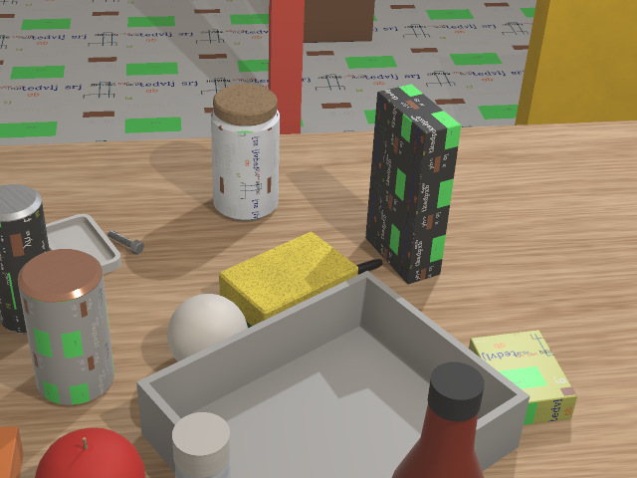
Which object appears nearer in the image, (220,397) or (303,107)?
(220,397)

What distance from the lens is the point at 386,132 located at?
954mm

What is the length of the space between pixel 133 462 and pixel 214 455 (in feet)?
0.761

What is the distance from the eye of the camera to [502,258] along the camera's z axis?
1.034 m

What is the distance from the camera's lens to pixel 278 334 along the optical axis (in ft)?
2.832

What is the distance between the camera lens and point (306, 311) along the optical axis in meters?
0.872

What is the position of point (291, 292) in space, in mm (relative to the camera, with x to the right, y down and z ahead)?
(-25, 49, 920)

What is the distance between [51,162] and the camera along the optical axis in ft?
3.764

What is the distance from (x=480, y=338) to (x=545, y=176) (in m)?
0.336

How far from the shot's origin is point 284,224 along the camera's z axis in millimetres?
1068

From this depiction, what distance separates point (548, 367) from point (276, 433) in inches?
9.53

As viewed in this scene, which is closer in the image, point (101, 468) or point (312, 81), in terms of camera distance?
point (101, 468)

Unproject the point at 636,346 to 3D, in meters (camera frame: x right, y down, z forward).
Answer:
(0.296, 0.100, 0.934)

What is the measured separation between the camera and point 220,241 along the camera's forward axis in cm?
104.0

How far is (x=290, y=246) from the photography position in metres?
0.976

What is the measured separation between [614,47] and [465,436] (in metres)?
1.620

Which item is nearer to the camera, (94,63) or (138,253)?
(138,253)
